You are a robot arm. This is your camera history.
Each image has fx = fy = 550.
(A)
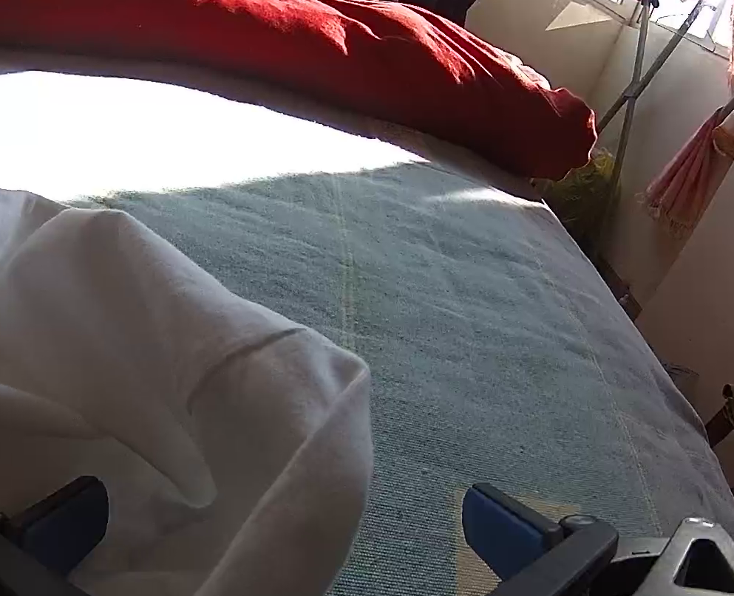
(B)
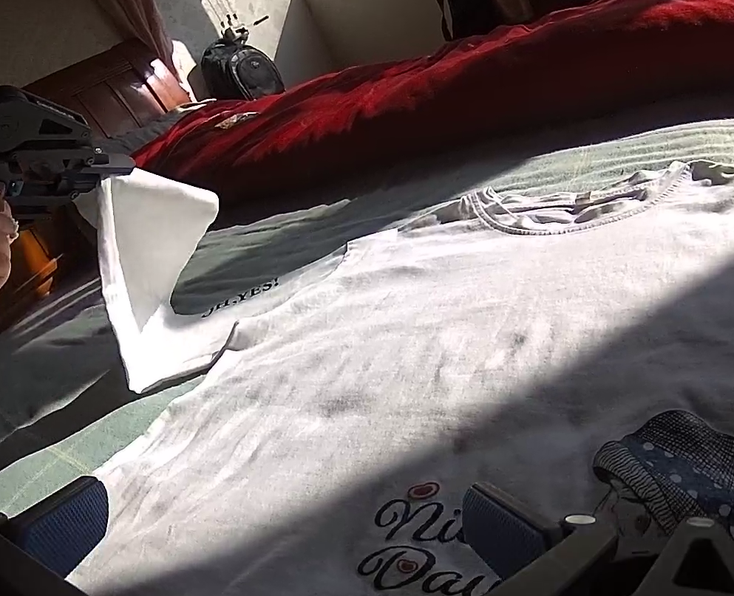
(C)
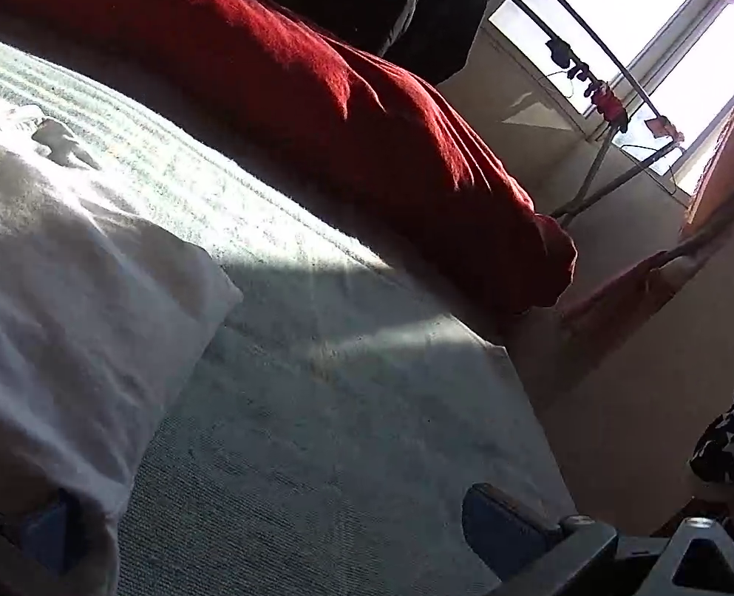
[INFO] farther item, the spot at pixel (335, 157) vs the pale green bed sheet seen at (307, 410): The spot at pixel (335, 157).
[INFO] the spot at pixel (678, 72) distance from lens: 227 cm.
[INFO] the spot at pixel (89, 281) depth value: 18 cm.
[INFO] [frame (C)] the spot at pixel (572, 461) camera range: 151 cm.
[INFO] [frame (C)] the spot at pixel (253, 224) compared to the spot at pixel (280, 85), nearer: The spot at pixel (253, 224).
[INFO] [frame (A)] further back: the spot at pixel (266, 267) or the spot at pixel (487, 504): The spot at pixel (266, 267).
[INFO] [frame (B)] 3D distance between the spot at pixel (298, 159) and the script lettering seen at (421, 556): 76 cm.
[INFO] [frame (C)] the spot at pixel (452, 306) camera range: 58 cm.
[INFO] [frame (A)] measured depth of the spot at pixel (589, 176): 211 cm.
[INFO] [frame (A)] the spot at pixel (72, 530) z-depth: 9 cm.
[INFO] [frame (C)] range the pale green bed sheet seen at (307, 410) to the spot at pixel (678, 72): 285 cm.
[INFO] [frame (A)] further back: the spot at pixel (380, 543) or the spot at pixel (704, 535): The spot at pixel (380, 543).
